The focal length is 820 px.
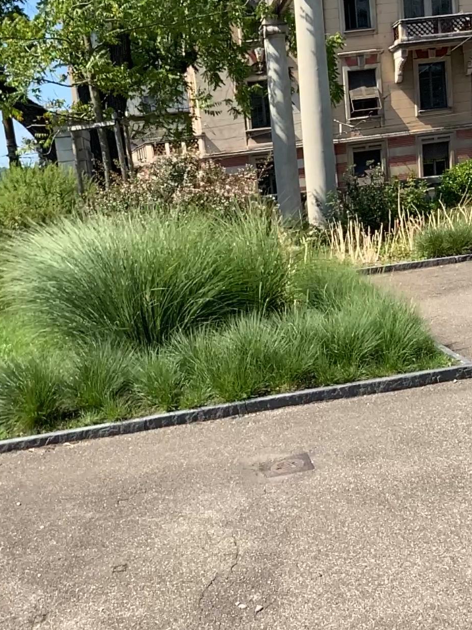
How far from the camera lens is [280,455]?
4.40 m

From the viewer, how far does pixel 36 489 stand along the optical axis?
436 cm

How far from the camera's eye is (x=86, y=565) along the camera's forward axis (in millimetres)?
3371

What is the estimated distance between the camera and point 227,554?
3287mm

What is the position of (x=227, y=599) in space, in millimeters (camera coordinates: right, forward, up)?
(-32, 2929, -1035)

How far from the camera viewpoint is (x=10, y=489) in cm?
441

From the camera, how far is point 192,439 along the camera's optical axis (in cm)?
494

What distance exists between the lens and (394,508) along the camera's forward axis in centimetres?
348

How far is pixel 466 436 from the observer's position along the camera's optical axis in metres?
4.24

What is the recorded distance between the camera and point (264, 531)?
11.3 feet
